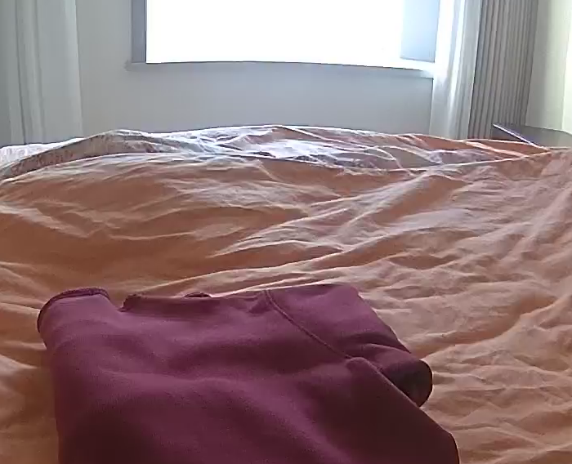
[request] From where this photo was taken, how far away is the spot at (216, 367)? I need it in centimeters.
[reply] About 40.9 cm from the camera.
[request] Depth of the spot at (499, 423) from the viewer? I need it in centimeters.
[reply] 41.1 cm.
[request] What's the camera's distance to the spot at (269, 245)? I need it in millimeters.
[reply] Close to 648 mm.
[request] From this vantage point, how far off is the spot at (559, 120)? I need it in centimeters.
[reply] Around 261.2 cm.
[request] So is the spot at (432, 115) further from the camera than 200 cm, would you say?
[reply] yes
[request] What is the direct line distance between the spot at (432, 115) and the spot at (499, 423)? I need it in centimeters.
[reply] Roughly 269.4 cm in a straight line.
